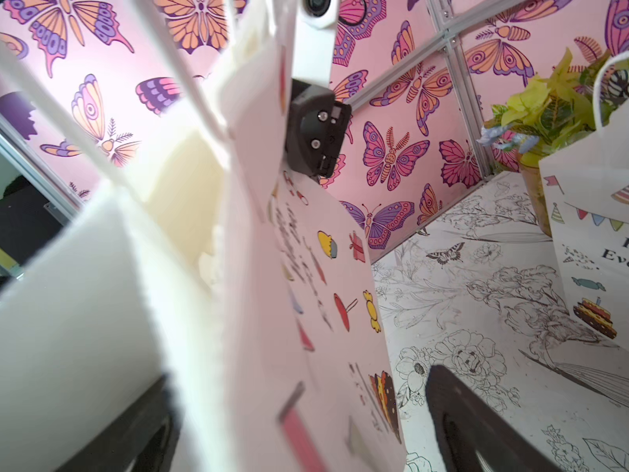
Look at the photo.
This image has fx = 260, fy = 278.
Seen from the camera, the surface at [428, 423] lies further off than the surface at [556, 200] by about 0.10 m.
The Euclidean distance from the surface at [556, 200] to the surface at [556, 48] measures 0.41 m.
The real-world distance between the surface at [559, 234] and the surface at [34, 30] is approximately 1.01 m.
The real-world distance between the surface at [433, 439] and the surface at [428, 423] is approximately 0.02 m.
The depth gap between the surface at [433, 439] and the farther surface at [530, 267] is 0.12 m.
The range from the camera to the surface at [556, 48] is 0.53 m.
